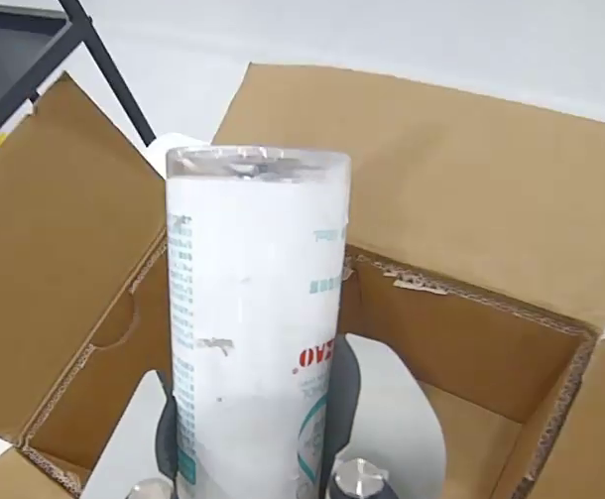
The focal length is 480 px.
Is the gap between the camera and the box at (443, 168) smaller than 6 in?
no

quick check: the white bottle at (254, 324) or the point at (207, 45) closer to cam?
The white bottle at (254, 324) sits closer.

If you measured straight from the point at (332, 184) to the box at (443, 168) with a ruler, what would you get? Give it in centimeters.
About 25.7 cm, straight-line.

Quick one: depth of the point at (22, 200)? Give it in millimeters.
310 mm, roughly.

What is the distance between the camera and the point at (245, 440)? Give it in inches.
3.6 in from the camera.

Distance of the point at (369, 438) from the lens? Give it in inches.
The camera is 3.3 in from the point at (369, 438).

